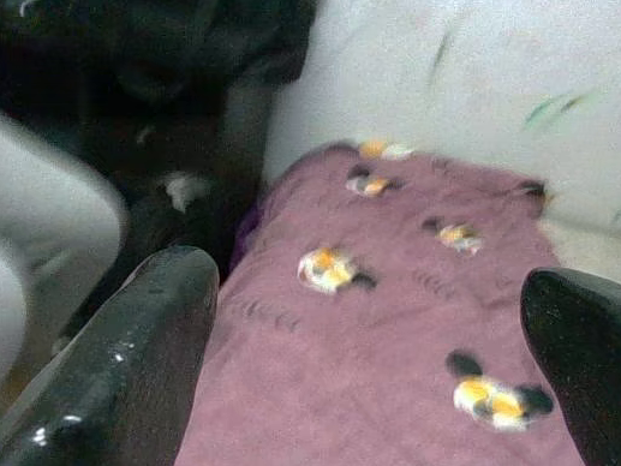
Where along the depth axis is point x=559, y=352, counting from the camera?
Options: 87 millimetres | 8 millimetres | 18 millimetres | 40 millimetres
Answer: 87 millimetres
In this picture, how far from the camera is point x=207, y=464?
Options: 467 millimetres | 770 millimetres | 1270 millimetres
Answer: 467 millimetres
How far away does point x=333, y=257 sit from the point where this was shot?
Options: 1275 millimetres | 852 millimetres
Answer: 852 millimetres
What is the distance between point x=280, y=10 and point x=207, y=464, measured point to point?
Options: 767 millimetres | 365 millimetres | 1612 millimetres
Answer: 767 millimetres
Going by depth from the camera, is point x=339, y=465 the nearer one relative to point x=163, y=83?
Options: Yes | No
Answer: Yes
